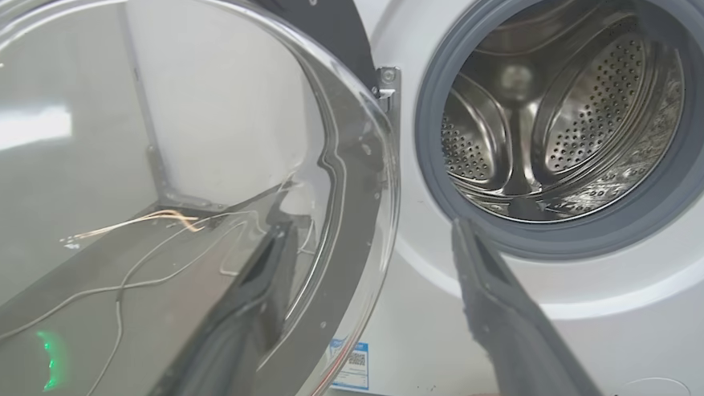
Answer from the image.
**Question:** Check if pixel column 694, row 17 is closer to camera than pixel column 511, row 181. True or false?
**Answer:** true

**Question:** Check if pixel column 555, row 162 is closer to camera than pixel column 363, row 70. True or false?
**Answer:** false

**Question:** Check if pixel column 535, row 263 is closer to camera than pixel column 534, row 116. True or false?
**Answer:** true

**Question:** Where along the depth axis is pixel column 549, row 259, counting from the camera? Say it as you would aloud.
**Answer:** forty-nine centimetres

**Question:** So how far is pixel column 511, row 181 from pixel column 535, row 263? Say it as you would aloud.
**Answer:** thirty-nine centimetres

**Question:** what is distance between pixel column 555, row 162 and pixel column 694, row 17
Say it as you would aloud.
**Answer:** forty-eight centimetres

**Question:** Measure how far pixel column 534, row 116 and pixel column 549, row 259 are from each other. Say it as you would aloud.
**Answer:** thirty-nine centimetres

